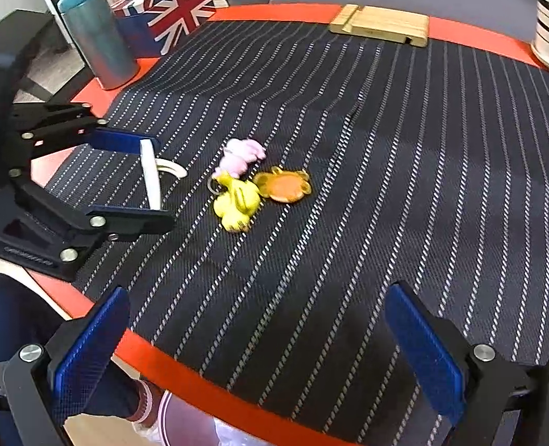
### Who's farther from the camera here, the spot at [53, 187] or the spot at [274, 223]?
the spot at [53, 187]

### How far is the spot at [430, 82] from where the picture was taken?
about 28.1 cm

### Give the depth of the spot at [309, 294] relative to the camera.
about 19.5 cm

